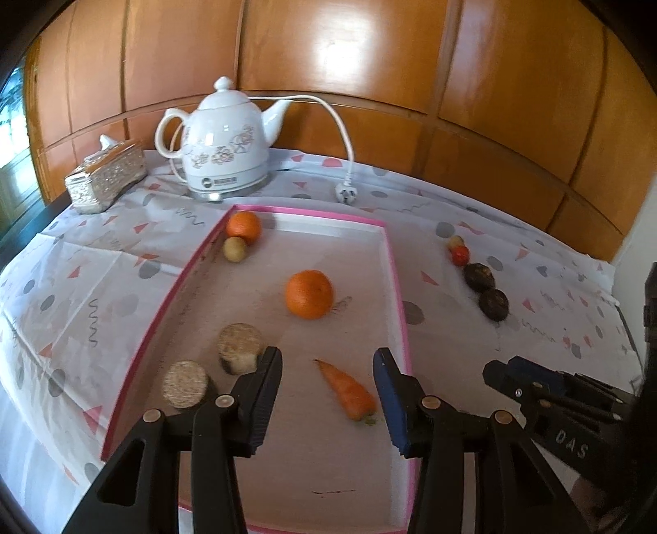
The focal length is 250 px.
Input: Which one is less deep in the scene, point (301,104) or point (244,295)?
Output: point (244,295)
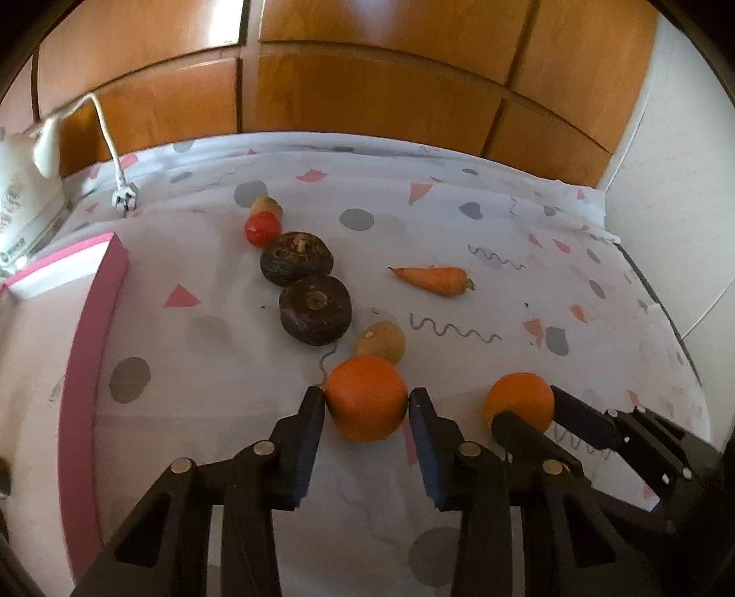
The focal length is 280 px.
Input: Which one is less deep in the scene, point (185,133) or point (374,561)?
Output: point (374,561)
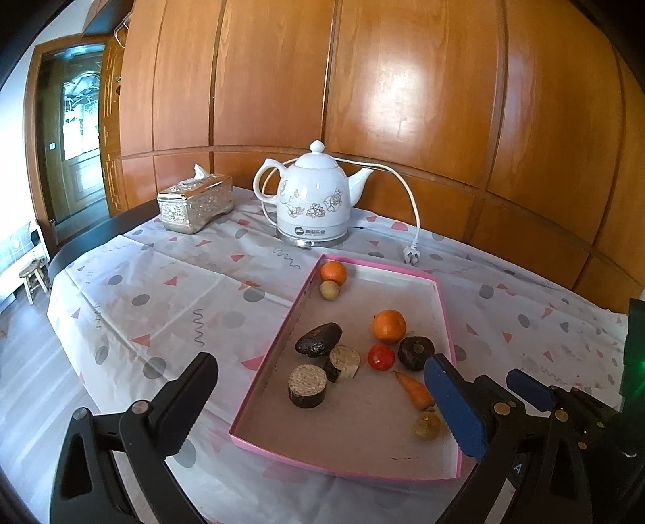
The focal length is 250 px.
Input: Which one is less deep in the scene, point (309,416) or point (317,227)?
Output: point (309,416)
